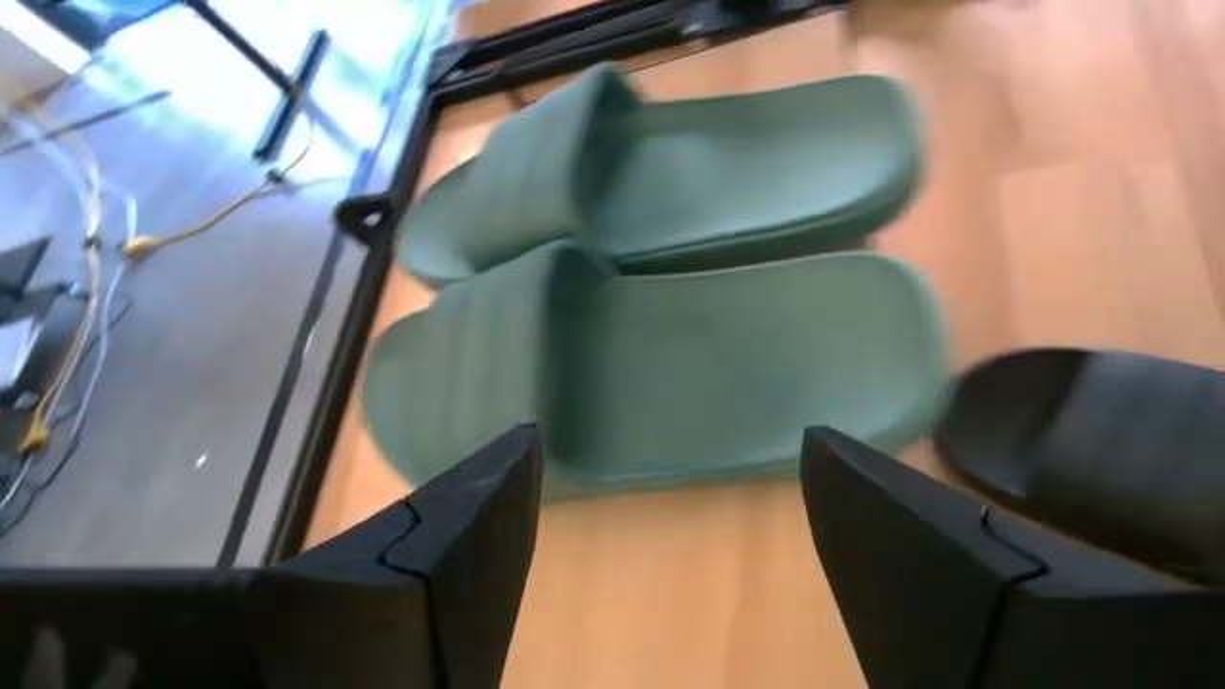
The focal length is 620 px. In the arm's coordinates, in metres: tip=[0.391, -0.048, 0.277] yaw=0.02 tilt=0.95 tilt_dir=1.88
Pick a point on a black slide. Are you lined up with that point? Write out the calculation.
Black slide: pixel (1082, 431)
Going straight down, the gripper lands at: (835, 635)
Gap right in the picture ≈ 0.128 m
Gap up in the picture ≈ 0.072 m
Picture right, in the arm's axes = (cos(yaw), sin(yaw)) = (cos(0.02), sin(0.02)) = (1.000, 0.020)
Picture up, in the arm's axes = (-sin(yaw), cos(yaw)) = (-0.020, 1.000)
Move = gap right × picture right + gap up × picture up = 0.128 × (1.000, 0.020) + 0.072 × (-0.020, 1.000) = (0.127, 0.075) m
Goal = tip + move = (0.391, -0.048) + (0.127, 0.075) = (0.518, 0.027) m
Length of the move = √(0.127² + 0.075²) = 0.147 m
Lined up (within 0.02 m)? 0.147 ≥ 0.02, so no
